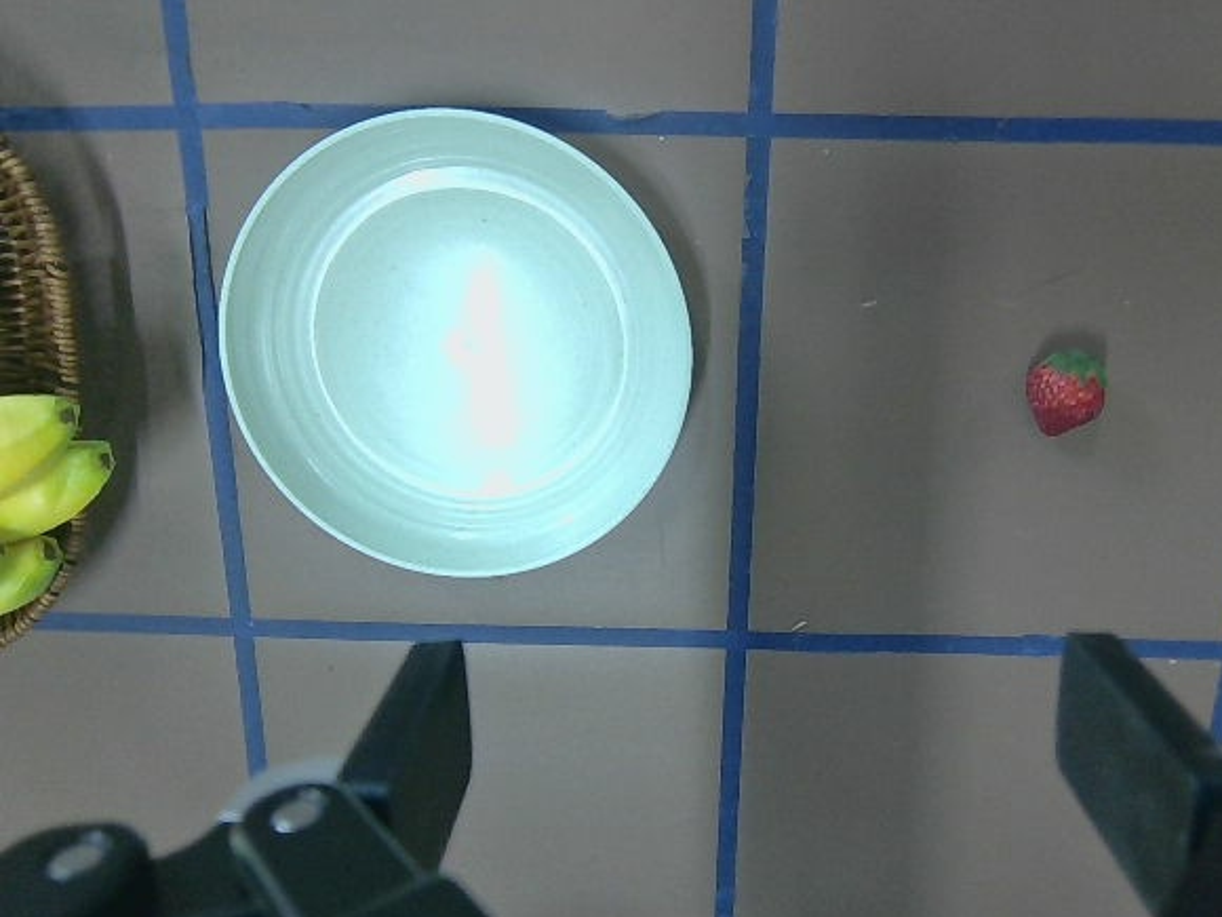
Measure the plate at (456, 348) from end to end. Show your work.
Physical span ≈ 19.5 cm
Edge pixels: (222, 342), (690, 342)
Span in pixels = 690 − 222 = 468 px
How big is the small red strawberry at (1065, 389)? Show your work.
Physical span ≈ 3.2 cm
Edge pixels: (1031, 404), (1105, 374)
Span in pixels = √((1105 − 1031)² + (404 − 374)²) = 80 px
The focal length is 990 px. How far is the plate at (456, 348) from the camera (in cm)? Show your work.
Depth = focal length × physical span / span in pixels = 990 × 19.5 / 468 = 41.2 cm
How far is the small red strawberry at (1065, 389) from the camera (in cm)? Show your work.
Depth = focal length × physical span / span in pixels = 990 × 3.2 / 80 = 39.6 cm
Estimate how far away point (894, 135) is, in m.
0.41
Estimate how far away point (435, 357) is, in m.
0.43
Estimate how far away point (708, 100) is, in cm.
40.4
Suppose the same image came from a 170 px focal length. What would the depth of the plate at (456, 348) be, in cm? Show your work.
Depth = focal length × physical span / span in pixels = 170 × 19.5 / 468 = 7.1 cm
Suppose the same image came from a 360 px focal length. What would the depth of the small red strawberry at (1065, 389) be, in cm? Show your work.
Depth = focal length × physical span / span in pixels = 360 × 3.2 / 80 = 14.4 cm
